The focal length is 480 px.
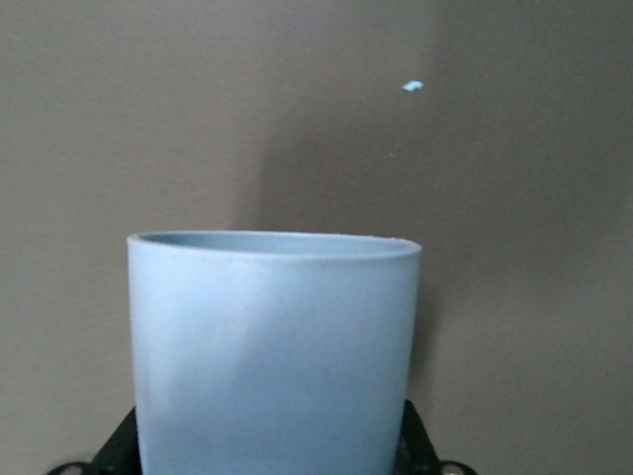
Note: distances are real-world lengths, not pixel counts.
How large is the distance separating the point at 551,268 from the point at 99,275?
20.0 cm

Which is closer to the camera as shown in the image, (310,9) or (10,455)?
(310,9)

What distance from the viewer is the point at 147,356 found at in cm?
11.6

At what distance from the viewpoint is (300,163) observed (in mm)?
207

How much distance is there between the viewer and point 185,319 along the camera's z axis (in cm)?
10.7

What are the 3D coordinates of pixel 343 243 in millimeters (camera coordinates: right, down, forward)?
(9, 2, 169)

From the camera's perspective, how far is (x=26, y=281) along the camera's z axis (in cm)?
21.2

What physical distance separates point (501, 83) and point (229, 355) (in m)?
0.164

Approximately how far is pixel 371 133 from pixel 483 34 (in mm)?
60

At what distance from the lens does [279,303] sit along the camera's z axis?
10.3 centimetres

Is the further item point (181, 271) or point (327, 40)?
point (327, 40)

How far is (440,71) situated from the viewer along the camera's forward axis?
203 mm

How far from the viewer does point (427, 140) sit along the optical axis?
207 mm

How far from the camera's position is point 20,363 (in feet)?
0.710

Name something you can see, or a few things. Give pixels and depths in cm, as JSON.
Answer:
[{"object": "cup", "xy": [275, 379], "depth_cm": 10.6}]

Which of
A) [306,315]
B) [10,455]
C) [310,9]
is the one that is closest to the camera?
[306,315]

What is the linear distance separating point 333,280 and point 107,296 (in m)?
0.147

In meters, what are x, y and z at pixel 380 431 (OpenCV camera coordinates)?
(0.016, 0.049, 0.120)
